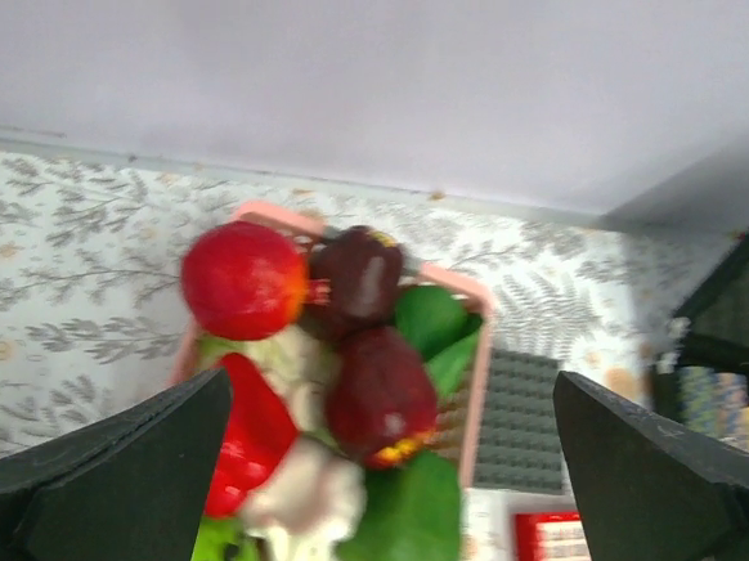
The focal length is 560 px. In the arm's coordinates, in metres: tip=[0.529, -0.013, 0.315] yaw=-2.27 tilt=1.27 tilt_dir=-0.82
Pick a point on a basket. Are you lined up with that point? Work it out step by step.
Basket: pixel (453, 444)
Going straight down, the gripper lands at: (284, 455)
Offset right in the picture ≈ 0.135 m
Offset up in the picture ≈ 0.023 m
Picture right, in the arm's axes = (cos(yaw), sin(yaw)) = (cos(-2.27), sin(-2.27)) = (-0.644, -0.765)
Picture up, in the arm's axes = (-sin(yaw), cos(yaw)) = (0.765, -0.644)
Move = offset right × picture right + offset up × picture up = 0.135 × (-0.644, -0.765) + 0.023 × (0.765, -0.644) = (-0.069, -0.118) m
Goal = tip + move = (0.529, -0.013) + (-0.069, -0.118) = (0.460, -0.131) m
Distance to move = √((-0.069)² + (-0.118)²) = 0.137 m
Lined up (within 0.02 m)? 0.137 ≥ 0.02, so no
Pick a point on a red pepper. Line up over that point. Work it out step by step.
Red pepper: pixel (260, 431)
Going straight down, the gripper lands at: (284, 455)
Offset right in the picture ≈ -0.015 m
Offset up in the picture ≈ 0.011 m
Picture right, in the arm's axes = (cos(yaw), sin(yaw)) = (cos(-2.27), sin(-2.27)) = (-0.644, -0.765)
Picture up, in the arm's axes = (-sin(yaw), cos(yaw)) = (0.765, -0.644)
Move = offset right × picture right + offset up × picture up = -0.015 × (-0.644, -0.765) + 0.011 × (0.765, -0.644) = (0.018, 0.004) m
Goal = tip + move = (0.529, -0.013) + (0.018, 0.004) = (0.547, -0.009) m
Distance to move = √(0.018² + 0.004²) = 0.018 m
Lined up already (within 0.02 m)? 0.018 < 0.02, so yes
